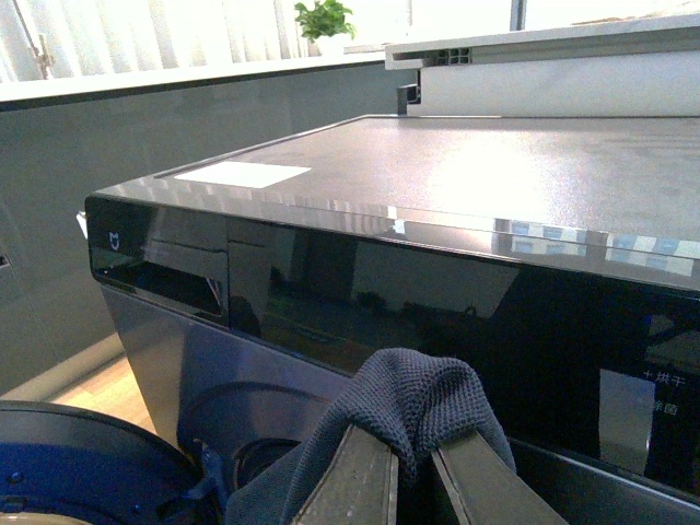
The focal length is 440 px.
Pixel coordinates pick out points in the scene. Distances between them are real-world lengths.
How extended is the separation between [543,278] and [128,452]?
0.429 metres

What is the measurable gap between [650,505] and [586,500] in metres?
0.026

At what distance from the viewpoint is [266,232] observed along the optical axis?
28.9cm

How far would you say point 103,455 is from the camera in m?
0.420

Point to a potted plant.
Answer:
[325,20]

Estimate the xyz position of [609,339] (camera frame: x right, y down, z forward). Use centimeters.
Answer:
(11.2, 3.1, 18.6)

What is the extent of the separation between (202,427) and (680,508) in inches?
15.50

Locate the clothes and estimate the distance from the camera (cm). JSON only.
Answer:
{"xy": [409, 395], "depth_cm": 8.3}

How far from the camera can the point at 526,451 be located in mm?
222

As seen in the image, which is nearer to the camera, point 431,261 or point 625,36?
point 431,261

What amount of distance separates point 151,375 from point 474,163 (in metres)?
0.382

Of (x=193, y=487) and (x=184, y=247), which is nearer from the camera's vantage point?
(x=184, y=247)

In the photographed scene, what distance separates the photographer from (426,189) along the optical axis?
1.077ft

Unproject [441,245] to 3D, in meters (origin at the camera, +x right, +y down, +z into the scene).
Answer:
(0.047, -0.011, 0.224)

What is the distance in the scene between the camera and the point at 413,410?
0.264 feet

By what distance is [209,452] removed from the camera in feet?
1.560

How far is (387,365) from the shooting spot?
91 mm

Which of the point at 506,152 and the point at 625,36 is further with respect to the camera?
the point at 625,36

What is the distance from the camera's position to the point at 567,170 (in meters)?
0.354
